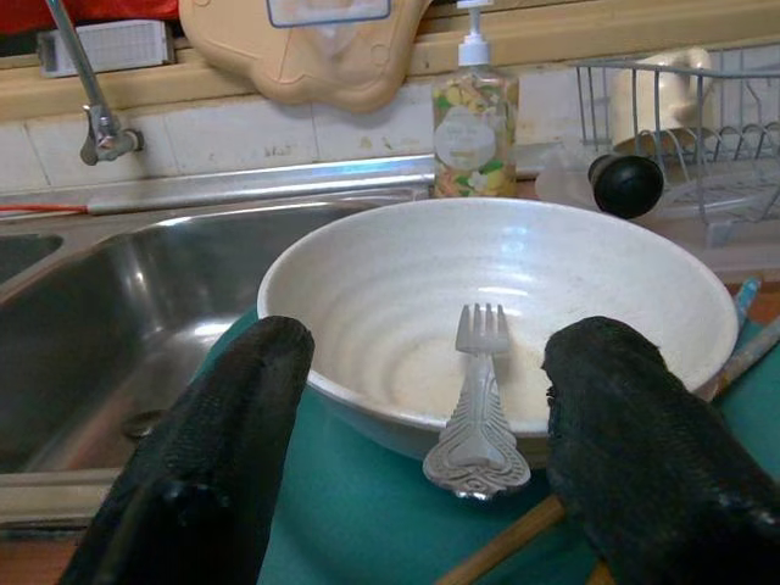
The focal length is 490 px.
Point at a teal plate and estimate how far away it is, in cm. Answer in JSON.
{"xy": [358, 518], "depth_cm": 16.2}
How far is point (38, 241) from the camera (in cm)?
57.5
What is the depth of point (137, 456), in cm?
6.2
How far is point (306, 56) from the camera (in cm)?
53.3
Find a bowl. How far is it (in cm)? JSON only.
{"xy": [380, 283], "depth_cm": 24.2}
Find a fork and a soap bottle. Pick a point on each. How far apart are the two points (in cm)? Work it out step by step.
Fork: pixel (475, 462), depth ≈ 11.6 cm
Soap bottle: pixel (475, 102), depth ≈ 43.5 cm
Offset in the image plane ≈ 21.3 cm
Depth offset = 43.5 − 11.6 = 31.9 cm
Distance = √(offset in the image plane² + depth offset²) = √(21.3² + 31.9²) = 38.4 cm
